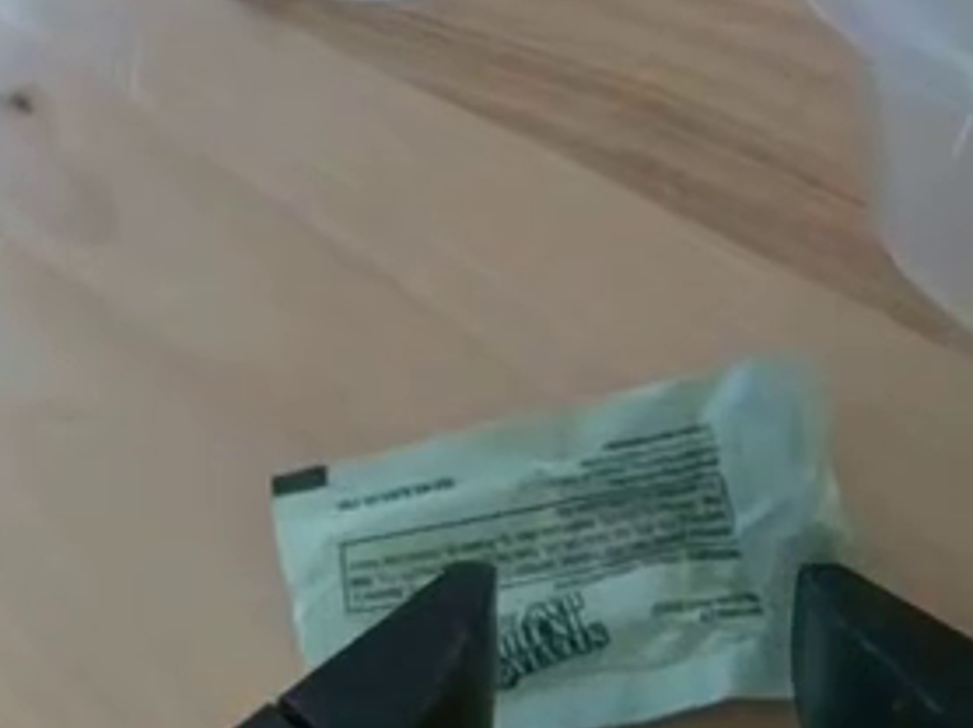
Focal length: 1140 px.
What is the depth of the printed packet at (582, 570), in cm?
12.2
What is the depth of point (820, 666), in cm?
9.8
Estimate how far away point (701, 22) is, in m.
0.140
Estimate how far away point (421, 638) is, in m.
0.088
